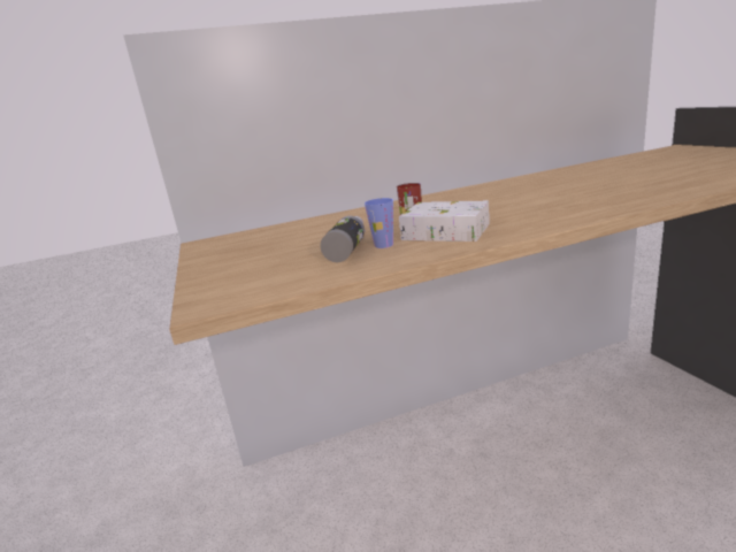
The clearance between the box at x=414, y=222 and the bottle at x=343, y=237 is 2.9in.
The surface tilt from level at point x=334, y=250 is 90 degrees.
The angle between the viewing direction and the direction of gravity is 69 degrees.
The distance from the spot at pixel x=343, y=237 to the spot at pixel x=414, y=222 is 6.3in.
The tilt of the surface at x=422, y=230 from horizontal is 90 degrees.
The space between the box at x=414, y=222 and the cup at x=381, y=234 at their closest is 0.6in.
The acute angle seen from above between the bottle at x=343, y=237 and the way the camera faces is 15 degrees.
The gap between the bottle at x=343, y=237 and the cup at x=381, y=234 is 0.7in.
